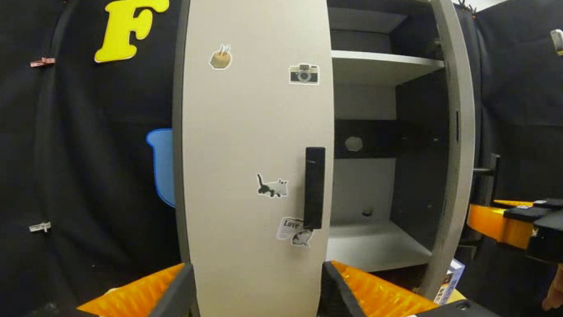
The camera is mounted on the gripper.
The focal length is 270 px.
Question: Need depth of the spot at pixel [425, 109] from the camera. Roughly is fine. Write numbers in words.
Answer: Fifty-six centimetres

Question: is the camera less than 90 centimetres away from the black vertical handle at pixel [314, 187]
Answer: Yes

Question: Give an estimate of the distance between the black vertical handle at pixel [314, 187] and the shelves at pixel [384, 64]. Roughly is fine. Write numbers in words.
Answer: Thirty-two centimetres

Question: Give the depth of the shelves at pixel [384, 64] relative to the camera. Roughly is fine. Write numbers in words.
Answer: Forty-eight centimetres

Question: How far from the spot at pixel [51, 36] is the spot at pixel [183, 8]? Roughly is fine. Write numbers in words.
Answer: Seventy-five centimetres

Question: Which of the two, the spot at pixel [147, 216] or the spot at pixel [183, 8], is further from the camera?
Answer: The spot at pixel [147, 216]

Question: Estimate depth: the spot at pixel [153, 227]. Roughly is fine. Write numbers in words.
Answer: Eighty-eight centimetres

